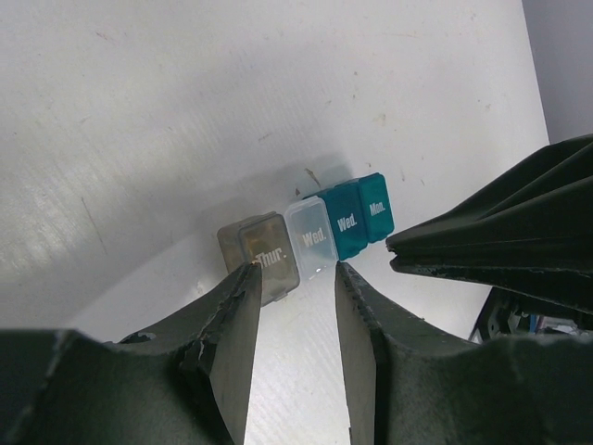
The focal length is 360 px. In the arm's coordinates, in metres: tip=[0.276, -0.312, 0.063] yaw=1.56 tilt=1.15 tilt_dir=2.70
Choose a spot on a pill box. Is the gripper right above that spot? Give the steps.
Pill box: pixel (258, 238)
Where the gripper would land: (264, 269)
Gap right in the picture ≈ -0.005 m
Gap up in the picture ≈ 0.014 m
Picture right, in the arm's axes = (cos(yaw), sin(yaw)) = (cos(1.56), sin(1.56)) = (0.011, 1.000)
Picture up, in the arm's axes = (-sin(yaw), cos(yaw)) = (-1.000, 0.011)
Move = gap right × picture right + gap up × picture up = -0.005 × (0.011, 1.000) + 0.014 × (-1.000, 0.011) = (-0.014, -0.005) m
Goal = tip + move = (0.276, -0.312) + (-0.014, -0.005) = (0.262, -0.317) m
Length of the move = √((-0.014)² + (-0.005)²) = 0.015 m
Lined up (within 0.02 m)? 0.015 < 0.02, so yes
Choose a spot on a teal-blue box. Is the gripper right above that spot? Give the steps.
Teal-blue box: pixel (343, 198)
Where the gripper would land: (264, 269)
Gap right in the picture ≈ 0.052 m
Gap up in the picture ≈ 0.039 m
Picture right, in the arm's axes = (cos(yaw), sin(yaw)) = (cos(1.56), sin(1.56)) = (0.011, 1.000)
Picture up, in the arm's axes = (-sin(yaw), cos(yaw)) = (-1.000, 0.011)
Move = gap right × picture right + gap up × picture up = 0.052 × (0.011, 1.000) + 0.039 × (-1.000, 0.011) = (-0.038, 0.052) m
Goal = tip + move = (0.276, -0.312) + (-0.038, 0.052) = (0.238, -0.260) m
Length of the move = √((-0.038)² + 0.052²) = 0.064 m
Lined up (within 0.02 m)? 0.064 ≥ 0.02, so no
